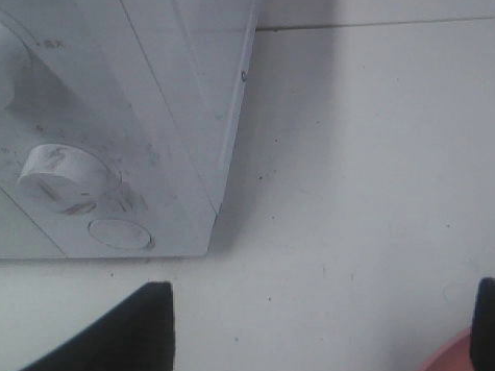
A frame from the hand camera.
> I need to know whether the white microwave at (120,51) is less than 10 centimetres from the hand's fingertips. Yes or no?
no
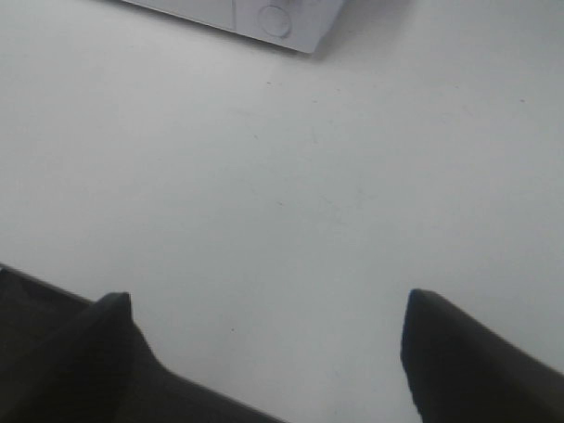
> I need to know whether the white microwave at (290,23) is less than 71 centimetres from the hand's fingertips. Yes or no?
yes
